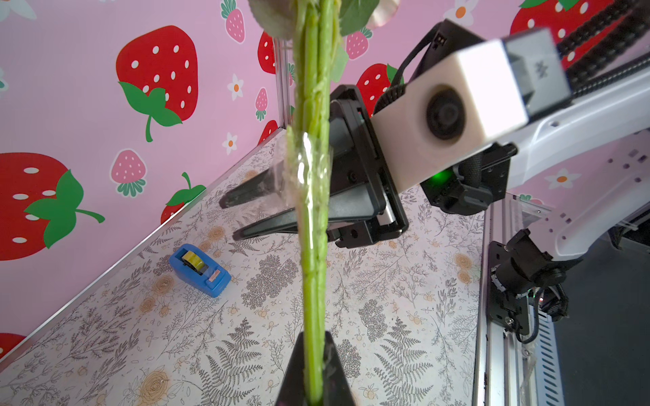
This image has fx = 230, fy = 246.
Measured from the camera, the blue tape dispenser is 45 cm away.
